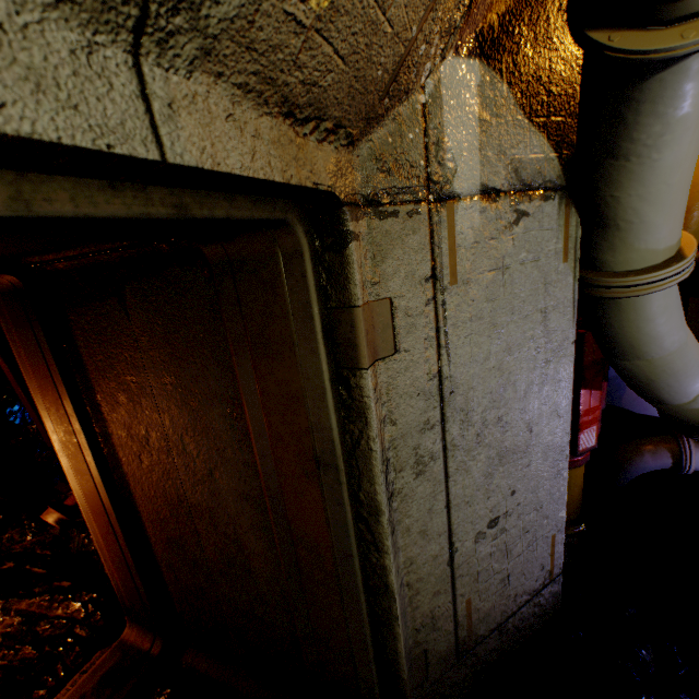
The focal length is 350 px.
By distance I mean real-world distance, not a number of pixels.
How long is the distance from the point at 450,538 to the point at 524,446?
21.4 inches

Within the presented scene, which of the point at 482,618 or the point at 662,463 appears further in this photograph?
the point at 662,463

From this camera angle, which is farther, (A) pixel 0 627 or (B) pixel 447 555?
(A) pixel 0 627

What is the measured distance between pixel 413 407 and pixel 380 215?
65 centimetres

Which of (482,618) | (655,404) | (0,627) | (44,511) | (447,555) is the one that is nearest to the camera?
(447,555)

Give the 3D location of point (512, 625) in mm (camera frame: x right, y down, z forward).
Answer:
(887, 1498, 1898)

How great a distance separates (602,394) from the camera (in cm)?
263

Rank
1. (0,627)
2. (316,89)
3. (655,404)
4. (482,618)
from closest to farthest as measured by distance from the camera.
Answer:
(316,89), (482,618), (655,404), (0,627)

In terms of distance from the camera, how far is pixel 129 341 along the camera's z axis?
1.47 metres

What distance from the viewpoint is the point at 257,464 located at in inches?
54.7

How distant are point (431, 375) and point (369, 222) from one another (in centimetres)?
57

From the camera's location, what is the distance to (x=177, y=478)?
5.41 ft

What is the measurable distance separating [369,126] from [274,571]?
5.78ft

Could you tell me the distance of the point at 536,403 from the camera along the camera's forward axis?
1.61 meters

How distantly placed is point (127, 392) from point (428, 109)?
1.64 meters

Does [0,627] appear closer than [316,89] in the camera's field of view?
No

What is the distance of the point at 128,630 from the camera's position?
2287 mm

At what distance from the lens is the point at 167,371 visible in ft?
4.69

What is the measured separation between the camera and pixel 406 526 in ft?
4.40

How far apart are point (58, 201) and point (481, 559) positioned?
1933 mm

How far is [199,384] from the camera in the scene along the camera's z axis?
1.38m

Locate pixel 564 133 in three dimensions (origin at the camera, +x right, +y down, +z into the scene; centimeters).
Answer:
(83, -83, 135)

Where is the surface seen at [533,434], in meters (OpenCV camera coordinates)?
(0.87, 0.40, 1.64)
